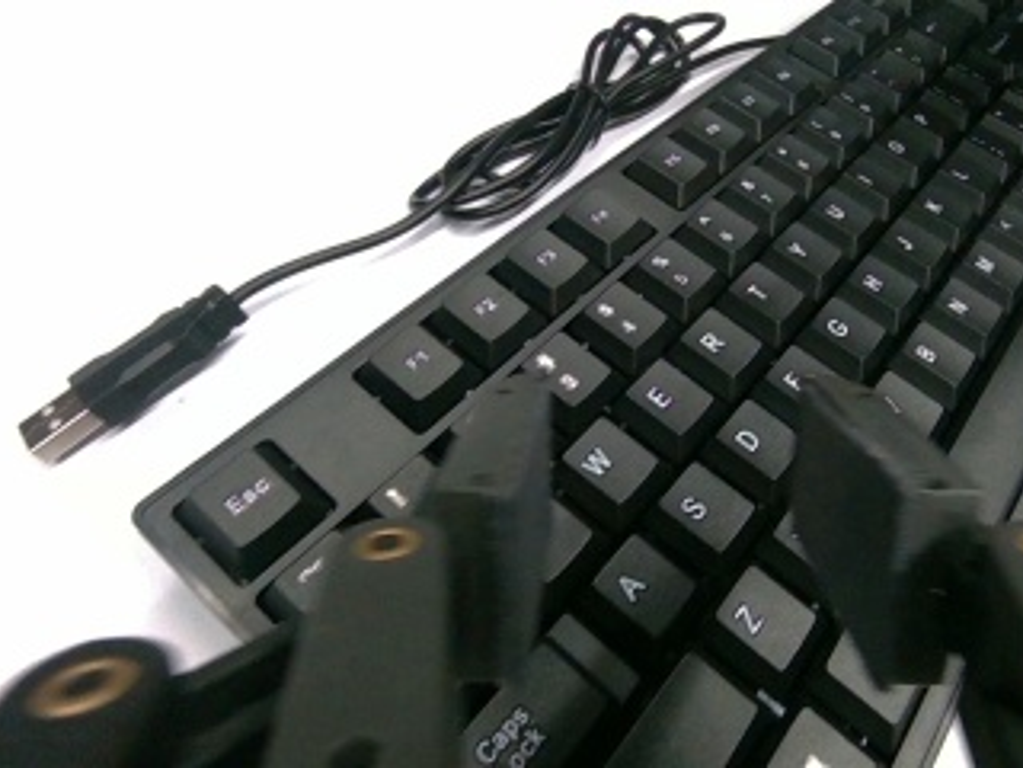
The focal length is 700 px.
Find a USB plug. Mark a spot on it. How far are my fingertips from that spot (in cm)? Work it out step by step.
Where the fingertips would meet: at (673, 429), depth ≈ 11.4 cm
USB plug: at (116, 385), depth ≈ 13.7 cm
Forward = object depth - fingertip depth = 13.7 - 11.4 = 2.3 cm
Right of the fingertips ≈ -10.9 cm
Down from the fingertips ≈ -0.7 cm
Straight-line distance = √(forward² + right² + down²) = √(2.3² + (-10.9)² + (-0.7)²) = 11.2 cm
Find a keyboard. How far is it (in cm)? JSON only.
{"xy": [883, 219], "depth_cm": 18.2}
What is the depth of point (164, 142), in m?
0.191
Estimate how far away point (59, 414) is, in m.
0.137
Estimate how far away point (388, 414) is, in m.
0.132
